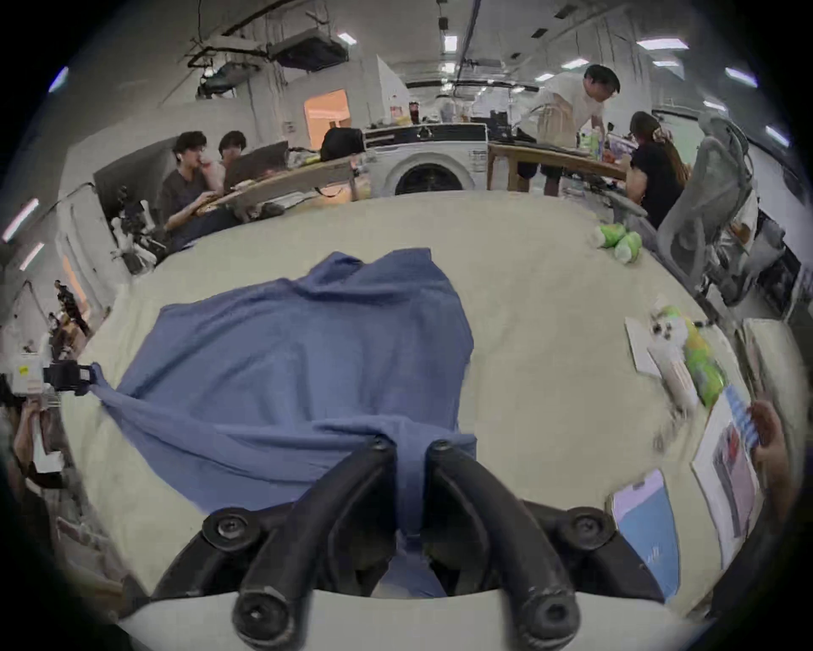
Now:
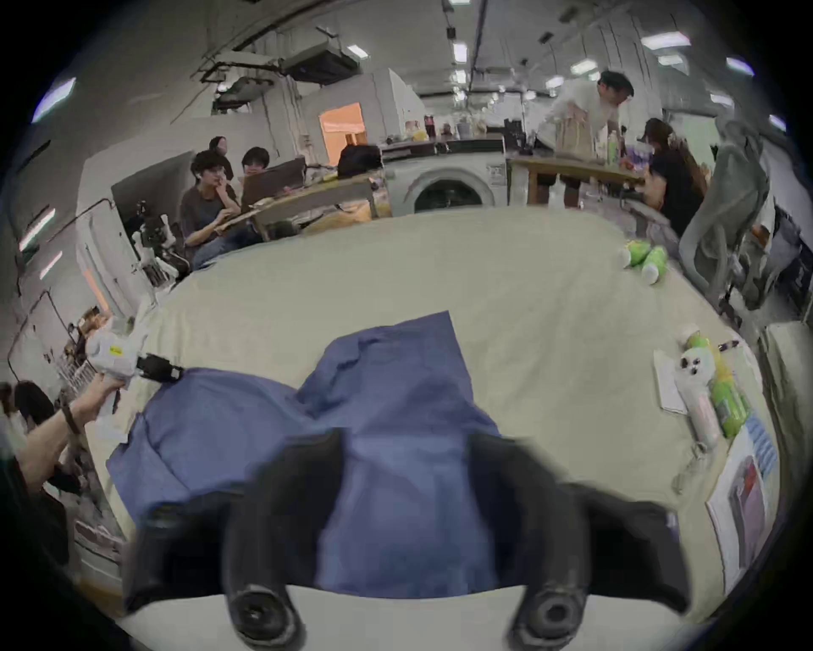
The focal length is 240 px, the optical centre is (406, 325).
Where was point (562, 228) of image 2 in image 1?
[538, 211]
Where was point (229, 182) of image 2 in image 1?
[210, 165]
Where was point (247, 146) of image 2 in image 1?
[228, 130]
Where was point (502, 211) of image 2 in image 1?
[481, 194]
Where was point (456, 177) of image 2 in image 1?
[437, 163]
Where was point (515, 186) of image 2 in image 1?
[496, 174]
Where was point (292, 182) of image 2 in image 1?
[274, 165]
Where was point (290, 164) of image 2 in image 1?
[273, 147]
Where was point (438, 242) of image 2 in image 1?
[417, 220]
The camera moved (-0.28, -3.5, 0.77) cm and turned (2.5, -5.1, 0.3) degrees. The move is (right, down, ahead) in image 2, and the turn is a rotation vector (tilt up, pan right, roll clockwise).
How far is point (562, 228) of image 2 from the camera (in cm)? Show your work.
Same point in image 1: (538, 211)
Lens distortion: too large to triangulate
Estimated depth: about 56.0 cm
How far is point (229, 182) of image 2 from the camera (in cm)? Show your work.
Same point in image 1: (210, 165)
Lens distortion: too large to triangulate
Estimated depth: about 111.3 cm
